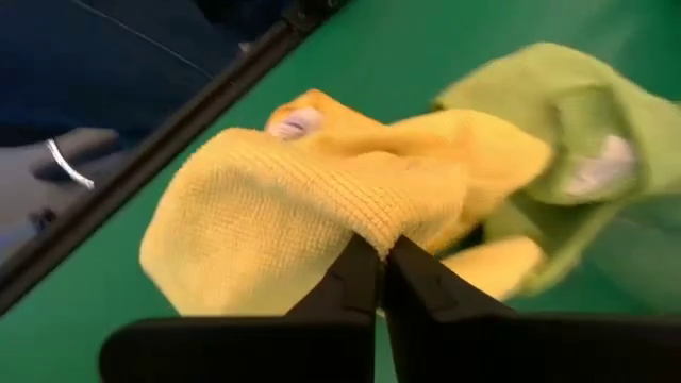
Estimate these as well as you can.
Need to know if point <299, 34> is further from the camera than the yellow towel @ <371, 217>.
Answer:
Yes.
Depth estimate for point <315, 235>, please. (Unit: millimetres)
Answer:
104 mm.
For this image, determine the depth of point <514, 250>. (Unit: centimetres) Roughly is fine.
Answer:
16 cm.
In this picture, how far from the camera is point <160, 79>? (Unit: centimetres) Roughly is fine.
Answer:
33 cm.
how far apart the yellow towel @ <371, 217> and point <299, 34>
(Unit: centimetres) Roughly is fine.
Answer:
18 cm.
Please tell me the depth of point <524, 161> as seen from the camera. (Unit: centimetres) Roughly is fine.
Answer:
17 cm.
